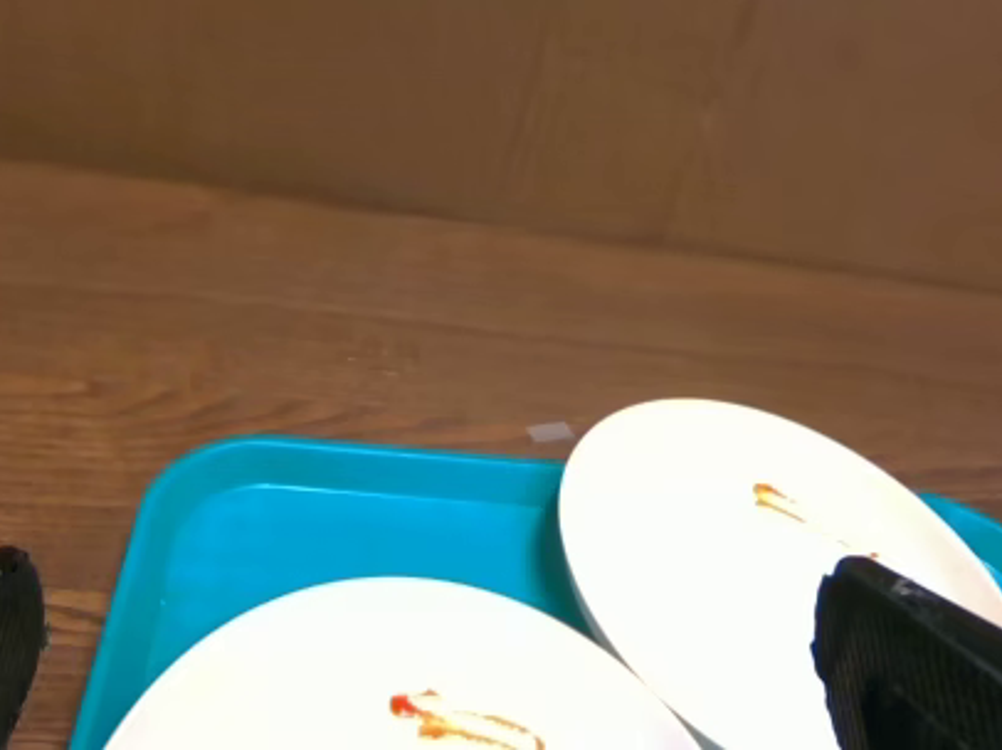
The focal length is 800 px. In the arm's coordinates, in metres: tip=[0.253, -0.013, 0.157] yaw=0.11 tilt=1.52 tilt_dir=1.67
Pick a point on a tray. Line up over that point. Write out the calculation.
Tray: pixel (275, 516)
Where the gripper would land: below the picture
Error right in the picture ≈ -0.029 m
Error up in the picture ≈ 0.177 m
Picture right, in the arm's axes = (cos(yaw), sin(yaw)) = (cos(0.11), sin(0.11)) = (0.994, 0.110)
Picture up, in the arm's axes = (-sin(yaw), cos(yaw)) = (-0.110, 0.994)
Move = error right × picture right + error up × picture up = -0.029 × (0.994, 0.110) + 0.177 × (-0.110, 0.994) = (-0.048, 0.173) m
Goal = tip + move = (0.253, -0.013) + (-0.048, 0.173) = (0.205, 0.160) m
Length of the move = √((-0.048)² + 0.173²) = 0.180 m
Lined up already (within 0.02 m)? 0.180 ≥ 0.02, so no
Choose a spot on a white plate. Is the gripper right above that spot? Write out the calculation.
White plate: pixel (699, 566)
Where the gripper would land: below the picture
Error right in the picture ≈ 0.152 m
Error up in the picture ≈ 0.178 m
Picture right, in the arm's axes = (cos(yaw), sin(yaw)) = (cos(0.11), sin(0.11)) = (0.994, 0.110)
Picture up, in the arm's axes = (-sin(yaw), cos(yaw)) = (-0.110, 0.994)
Move = error right × picture right + error up × picture up = 0.152 × (0.994, 0.110) + 0.178 × (-0.110, 0.994) = (0.132, 0.194) m
Goal = tip + move = (0.253, -0.013) + (0.132, 0.194) = (0.385, 0.181) m
Length of the move = √(0.132² + 0.194²) = 0.235 m
Lined up (within 0.02 m)? 0.235 ≥ 0.02, so no
